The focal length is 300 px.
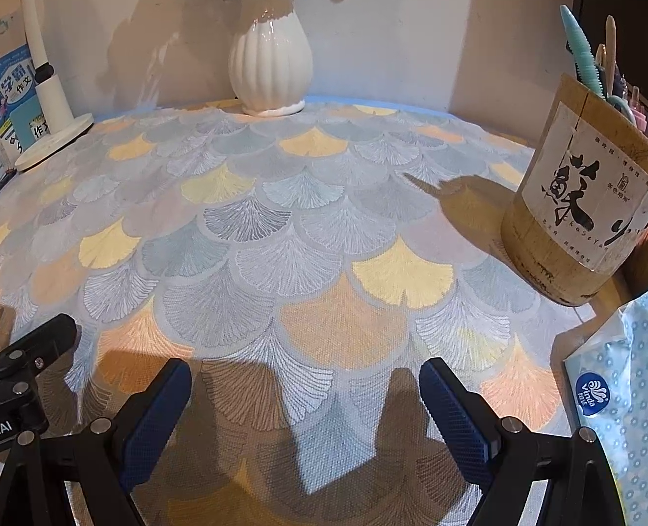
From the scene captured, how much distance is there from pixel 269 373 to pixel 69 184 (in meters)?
0.28

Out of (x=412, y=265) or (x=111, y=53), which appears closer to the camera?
(x=412, y=265)

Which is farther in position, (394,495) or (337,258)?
(337,258)

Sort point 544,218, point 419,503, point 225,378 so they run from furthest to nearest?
point 544,218 → point 225,378 → point 419,503

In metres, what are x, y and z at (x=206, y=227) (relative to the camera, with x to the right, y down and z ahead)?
(-0.072, -0.022, 0.176)

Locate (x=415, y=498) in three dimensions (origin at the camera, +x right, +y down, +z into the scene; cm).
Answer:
(3.8, 9.1, 8.7)

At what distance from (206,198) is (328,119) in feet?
0.53

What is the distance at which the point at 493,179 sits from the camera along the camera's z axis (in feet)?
0.76

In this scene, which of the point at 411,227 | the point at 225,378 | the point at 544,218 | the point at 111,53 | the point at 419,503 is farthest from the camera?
the point at 111,53

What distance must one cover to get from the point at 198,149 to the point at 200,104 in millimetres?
143

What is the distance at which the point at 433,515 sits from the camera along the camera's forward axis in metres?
0.08

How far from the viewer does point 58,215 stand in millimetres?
186

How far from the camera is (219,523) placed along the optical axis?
76mm

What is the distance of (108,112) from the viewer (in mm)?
368

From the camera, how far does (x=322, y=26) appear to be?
287mm

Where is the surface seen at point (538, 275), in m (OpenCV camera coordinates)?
(0.134, 0.006, 0.153)

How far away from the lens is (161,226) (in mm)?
177

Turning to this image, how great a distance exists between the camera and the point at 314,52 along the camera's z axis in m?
0.32

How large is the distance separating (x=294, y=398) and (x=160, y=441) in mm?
57

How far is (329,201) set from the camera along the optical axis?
0.642ft

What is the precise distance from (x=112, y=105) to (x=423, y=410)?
0.57 m

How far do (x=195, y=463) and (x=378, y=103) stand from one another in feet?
1.33

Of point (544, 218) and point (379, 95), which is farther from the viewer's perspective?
point (379, 95)
